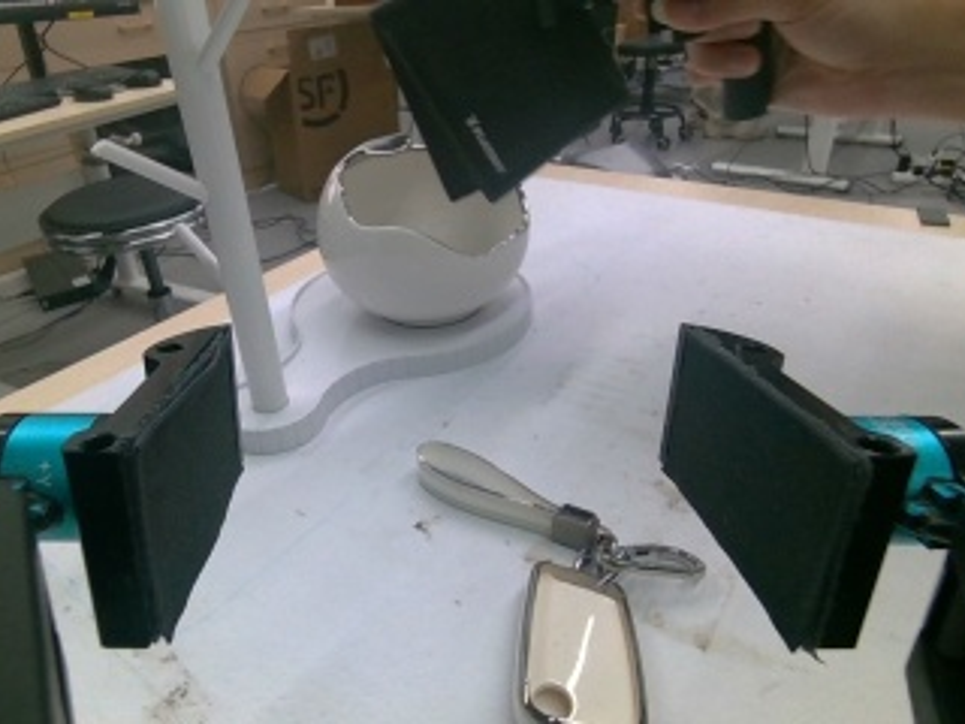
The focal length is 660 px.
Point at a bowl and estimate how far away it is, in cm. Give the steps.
Pixel: (420, 251)
Opposite edges: (322, 199), (515, 278)
Size in pixels = sqrt((515 - 322)^2 + (278 - 199)^2) = 209 px
Real size: about 12.5 cm
Distance from the camera = focal length * real size / size in pixels = 660 * 12.5 / 209 = 39.5 cm
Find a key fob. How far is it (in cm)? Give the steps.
Pixel: (577, 635)
Opposite edges: (523, 642), (634, 642)
Size in pixels = 634 - 523 = 111 px
Real size: about 3.8 cm
Distance from the camera = focal length * real size / size in pixels = 660 * 3.8 / 111 = 22.6 cm
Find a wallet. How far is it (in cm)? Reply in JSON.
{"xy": [502, 82], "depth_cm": 29.7}
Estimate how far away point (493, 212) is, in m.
0.436
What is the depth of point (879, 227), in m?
0.543
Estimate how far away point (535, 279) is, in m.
0.501
